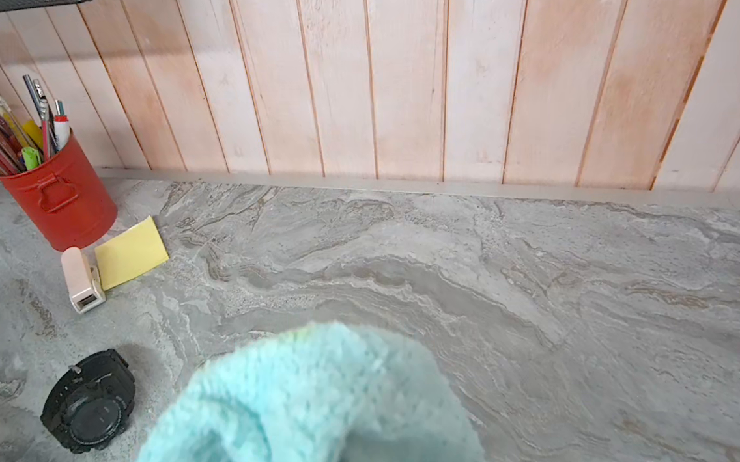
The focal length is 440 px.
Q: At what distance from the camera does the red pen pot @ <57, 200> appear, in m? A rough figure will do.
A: That's 0.45 m.
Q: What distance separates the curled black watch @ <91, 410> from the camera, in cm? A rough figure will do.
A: Somewhere near 31 cm.
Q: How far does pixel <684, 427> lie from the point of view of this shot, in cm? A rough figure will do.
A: Somewhere near 33 cm.
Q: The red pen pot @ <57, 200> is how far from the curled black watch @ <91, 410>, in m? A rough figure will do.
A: Approximately 0.26 m.
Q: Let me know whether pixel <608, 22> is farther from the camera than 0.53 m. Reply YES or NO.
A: NO.
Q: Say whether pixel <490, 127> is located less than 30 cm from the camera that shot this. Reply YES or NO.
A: NO.
